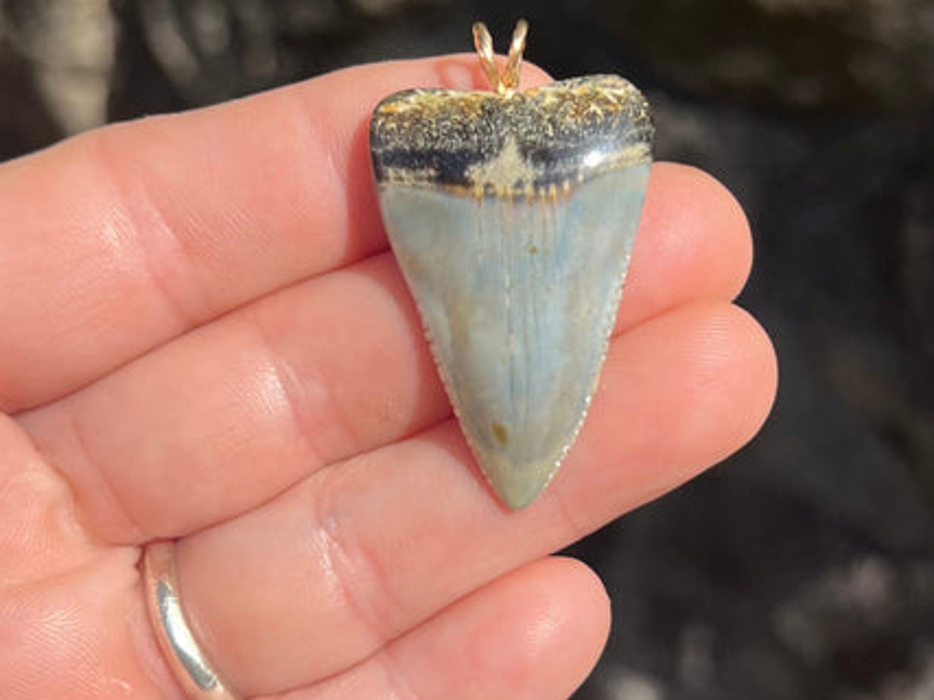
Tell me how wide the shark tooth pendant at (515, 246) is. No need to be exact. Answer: 0.03 m
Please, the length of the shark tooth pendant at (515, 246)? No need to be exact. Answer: 0.05 m
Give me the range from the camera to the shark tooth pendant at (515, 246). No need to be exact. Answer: 0.24 m
